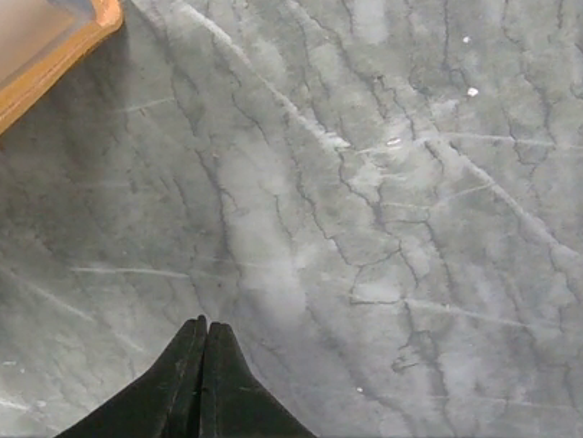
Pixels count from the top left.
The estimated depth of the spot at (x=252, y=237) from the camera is 14.9 cm.
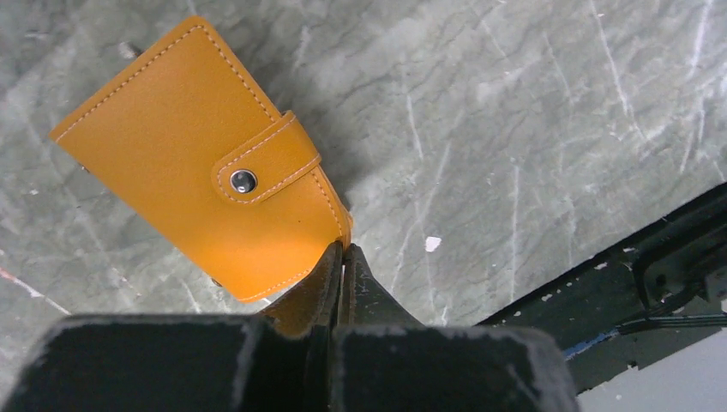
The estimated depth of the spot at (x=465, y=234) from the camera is 20.1 cm.
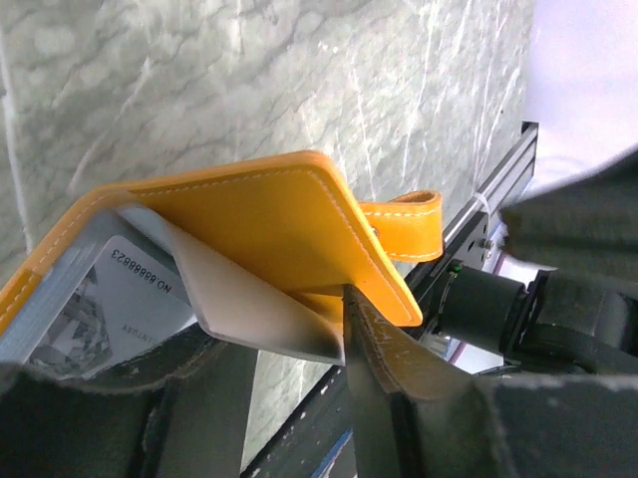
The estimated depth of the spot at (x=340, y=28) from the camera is 19.7 cm.
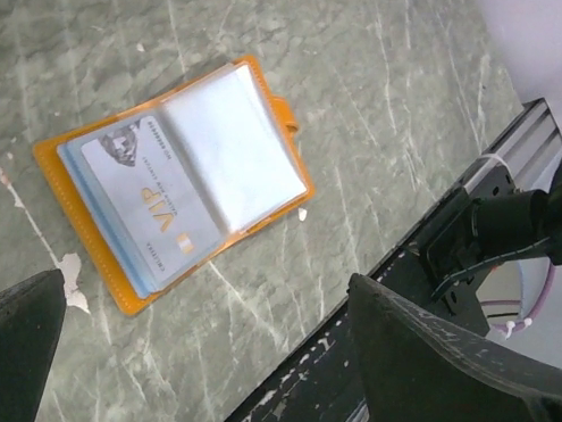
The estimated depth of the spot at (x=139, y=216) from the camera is 26.5 cm.
